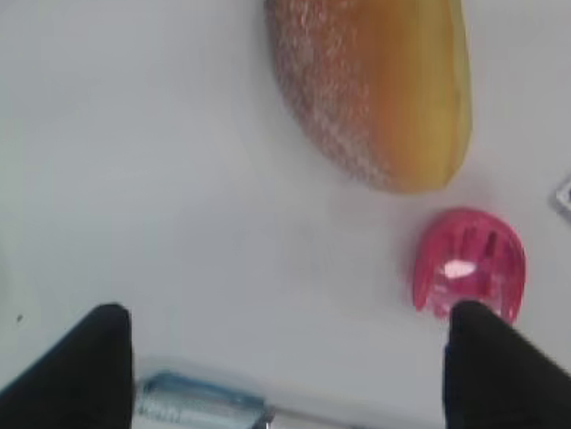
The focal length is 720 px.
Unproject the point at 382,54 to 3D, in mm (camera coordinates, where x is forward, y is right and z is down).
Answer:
(207, 28, -46)

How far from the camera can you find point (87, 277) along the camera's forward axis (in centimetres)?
27.8

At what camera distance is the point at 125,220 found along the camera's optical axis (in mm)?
276

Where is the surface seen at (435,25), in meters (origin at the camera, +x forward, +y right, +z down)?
(0.209, 0.044, -0.055)

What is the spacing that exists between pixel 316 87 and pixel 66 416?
0.145 m

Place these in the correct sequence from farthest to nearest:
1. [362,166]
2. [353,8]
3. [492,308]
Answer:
[492,308] > [362,166] > [353,8]

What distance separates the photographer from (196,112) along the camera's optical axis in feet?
0.888

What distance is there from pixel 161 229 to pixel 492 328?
0.609 feet

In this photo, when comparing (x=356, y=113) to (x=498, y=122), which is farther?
(x=498, y=122)

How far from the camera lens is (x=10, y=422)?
84mm

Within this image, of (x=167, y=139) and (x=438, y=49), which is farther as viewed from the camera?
(x=167, y=139)

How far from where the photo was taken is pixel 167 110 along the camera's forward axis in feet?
0.889

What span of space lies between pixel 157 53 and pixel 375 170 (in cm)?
9.9

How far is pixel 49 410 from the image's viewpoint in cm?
8.6

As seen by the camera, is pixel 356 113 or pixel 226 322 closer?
pixel 356 113

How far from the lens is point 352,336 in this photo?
279 mm

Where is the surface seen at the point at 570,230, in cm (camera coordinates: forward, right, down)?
(27.4, 10.7, 0.6)

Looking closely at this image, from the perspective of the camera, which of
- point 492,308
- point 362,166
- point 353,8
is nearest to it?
point 353,8

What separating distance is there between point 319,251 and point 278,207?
0.075 ft

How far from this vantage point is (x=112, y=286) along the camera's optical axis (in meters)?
0.279

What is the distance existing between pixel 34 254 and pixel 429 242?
0.489ft

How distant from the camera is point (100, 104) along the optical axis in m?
0.271

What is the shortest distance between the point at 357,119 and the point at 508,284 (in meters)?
0.090
